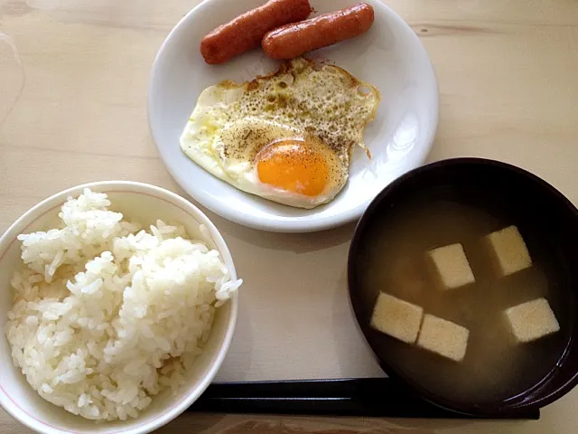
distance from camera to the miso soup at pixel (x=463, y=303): 44.4 cm
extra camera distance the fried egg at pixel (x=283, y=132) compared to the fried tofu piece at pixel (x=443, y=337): 7.8 cm
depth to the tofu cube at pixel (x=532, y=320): 43.2 cm
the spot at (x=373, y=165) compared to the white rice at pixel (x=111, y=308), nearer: the white rice at pixel (x=111, y=308)
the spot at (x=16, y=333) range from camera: 41.1 cm
